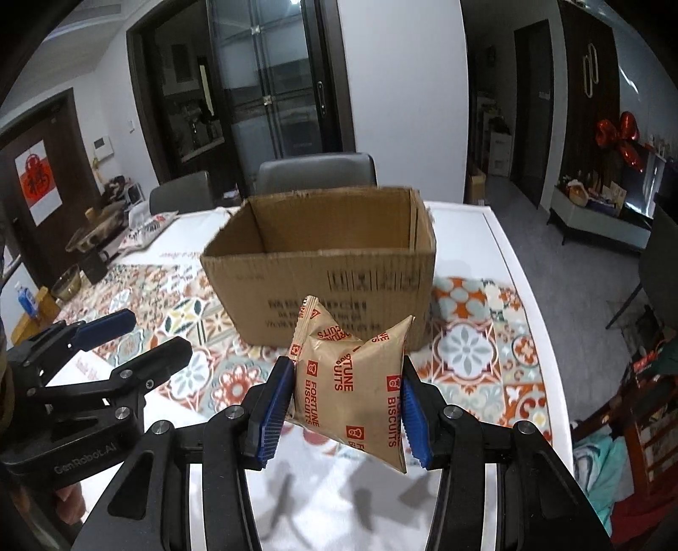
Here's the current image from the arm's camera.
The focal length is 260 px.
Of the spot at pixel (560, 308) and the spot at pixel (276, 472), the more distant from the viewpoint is the spot at pixel (560, 308).
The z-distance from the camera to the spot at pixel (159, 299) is 443 mm.
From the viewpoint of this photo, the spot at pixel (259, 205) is 339 mm away.
